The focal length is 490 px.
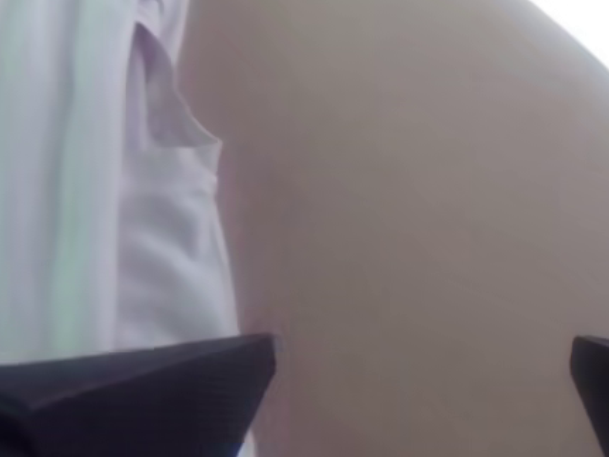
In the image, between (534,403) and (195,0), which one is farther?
(195,0)

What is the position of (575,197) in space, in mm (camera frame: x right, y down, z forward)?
(202, -24, 323)

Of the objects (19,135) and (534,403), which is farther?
(19,135)

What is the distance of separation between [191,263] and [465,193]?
0.618 feet

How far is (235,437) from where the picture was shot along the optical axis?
0.095 meters

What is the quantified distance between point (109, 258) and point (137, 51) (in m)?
0.182

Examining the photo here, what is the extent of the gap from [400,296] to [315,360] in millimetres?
66

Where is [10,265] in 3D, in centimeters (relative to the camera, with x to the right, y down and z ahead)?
(-19.2, 2.3, 27.1)

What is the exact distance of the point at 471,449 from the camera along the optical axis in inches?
10.07

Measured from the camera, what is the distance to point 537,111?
1.160 feet

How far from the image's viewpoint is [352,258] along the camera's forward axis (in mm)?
303

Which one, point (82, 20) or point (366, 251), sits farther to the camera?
point (82, 20)

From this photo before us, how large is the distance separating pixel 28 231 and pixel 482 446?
312 millimetres

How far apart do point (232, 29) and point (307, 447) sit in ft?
1.038

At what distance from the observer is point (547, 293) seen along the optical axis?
0.294 meters

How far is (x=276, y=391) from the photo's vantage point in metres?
0.270

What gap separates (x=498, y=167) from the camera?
331mm

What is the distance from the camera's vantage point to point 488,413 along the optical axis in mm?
264

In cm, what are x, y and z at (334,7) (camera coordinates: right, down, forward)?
(1.8, -18.9, 39.0)

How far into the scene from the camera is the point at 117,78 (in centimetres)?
34.5

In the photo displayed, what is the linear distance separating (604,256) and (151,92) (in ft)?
1.182
